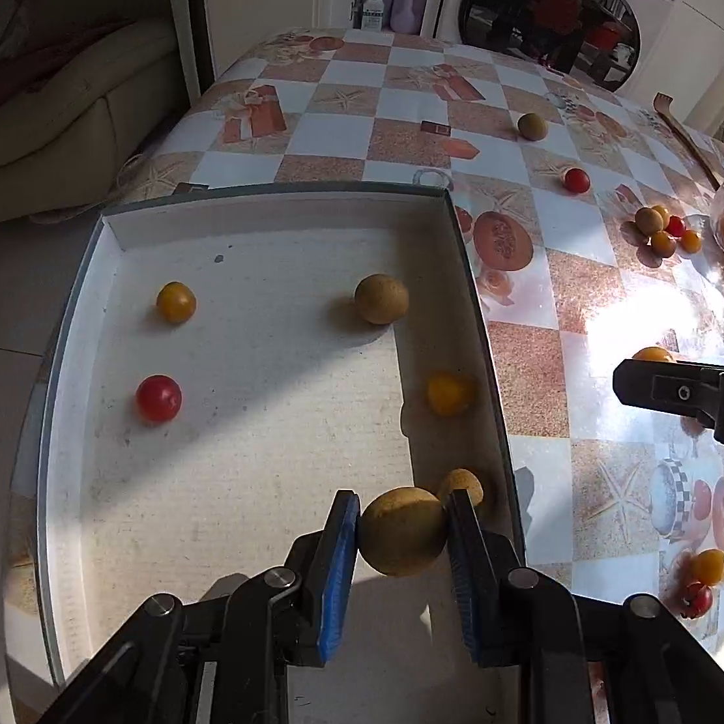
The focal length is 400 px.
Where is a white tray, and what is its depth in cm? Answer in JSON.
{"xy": [302, 404], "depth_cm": 18.8}
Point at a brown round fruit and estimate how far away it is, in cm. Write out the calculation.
Location: (382, 298)
Endpoints: (354, 293), (408, 306)
Span in the image = √((408 − 354)² + (306 − 293)²) = 56 px
Actual span ≈ 2.7 cm
Depth = focal length × actual span ÷ span in the image = 400 × 2.7 ÷ 56 = 19.3 cm
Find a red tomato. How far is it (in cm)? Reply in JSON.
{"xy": [158, 398], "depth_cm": 15.9}
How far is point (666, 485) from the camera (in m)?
0.204
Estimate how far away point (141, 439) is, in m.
0.168
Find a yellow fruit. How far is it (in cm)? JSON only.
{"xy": [400, 530], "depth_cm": 10.5}
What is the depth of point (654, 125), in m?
0.387
